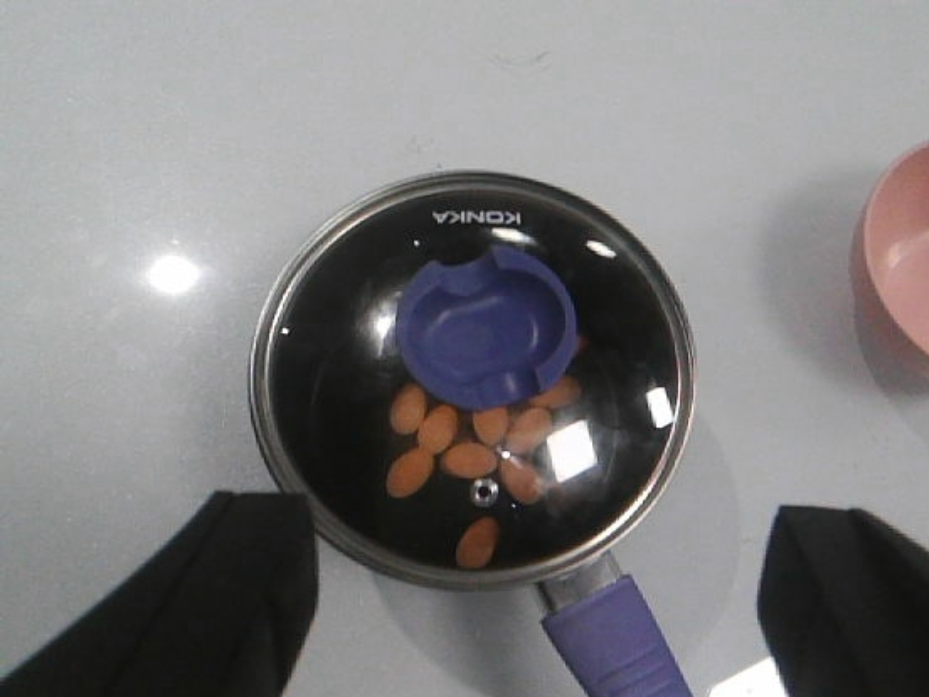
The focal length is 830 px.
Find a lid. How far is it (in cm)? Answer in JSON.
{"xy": [473, 357], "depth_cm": 27.8}
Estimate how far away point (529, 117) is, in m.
0.46
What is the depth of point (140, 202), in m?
0.42
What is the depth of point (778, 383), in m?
0.43
